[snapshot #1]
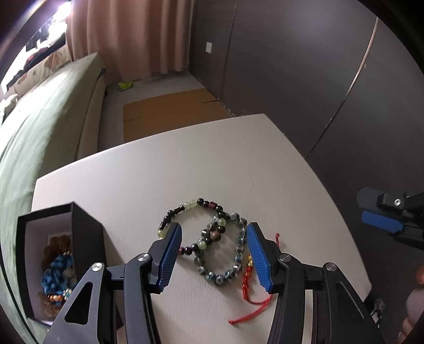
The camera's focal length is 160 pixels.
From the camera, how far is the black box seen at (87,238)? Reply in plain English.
Around 4.2 inches.
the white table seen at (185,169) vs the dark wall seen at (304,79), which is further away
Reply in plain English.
The dark wall is the farther one.
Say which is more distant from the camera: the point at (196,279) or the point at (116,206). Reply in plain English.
My answer is the point at (116,206).
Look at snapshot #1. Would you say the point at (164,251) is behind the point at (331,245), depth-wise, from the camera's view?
no
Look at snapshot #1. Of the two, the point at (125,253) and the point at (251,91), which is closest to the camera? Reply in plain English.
Closer: the point at (125,253)
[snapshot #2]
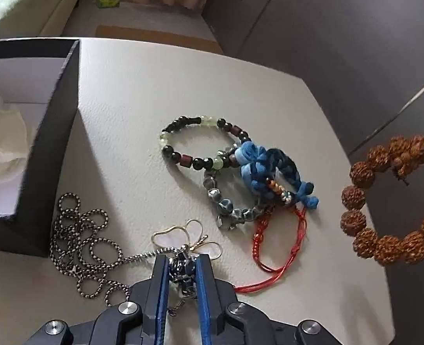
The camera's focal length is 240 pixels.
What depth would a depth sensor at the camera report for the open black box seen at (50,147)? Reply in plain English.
Roughly 3.8 inches from the viewpoint.
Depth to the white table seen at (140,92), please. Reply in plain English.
The depth is 7.3 inches.
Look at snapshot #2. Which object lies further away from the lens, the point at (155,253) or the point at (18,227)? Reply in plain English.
the point at (155,253)
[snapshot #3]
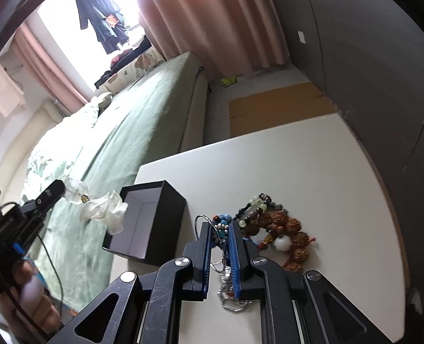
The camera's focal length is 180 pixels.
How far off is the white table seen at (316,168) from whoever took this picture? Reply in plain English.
It's roughly 8.5 inches from the lens.
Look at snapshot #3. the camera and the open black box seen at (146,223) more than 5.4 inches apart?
yes
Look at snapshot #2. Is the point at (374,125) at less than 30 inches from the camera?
yes
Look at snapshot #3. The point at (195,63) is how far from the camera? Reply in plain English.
It's roughly 48.6 inches from the lens.
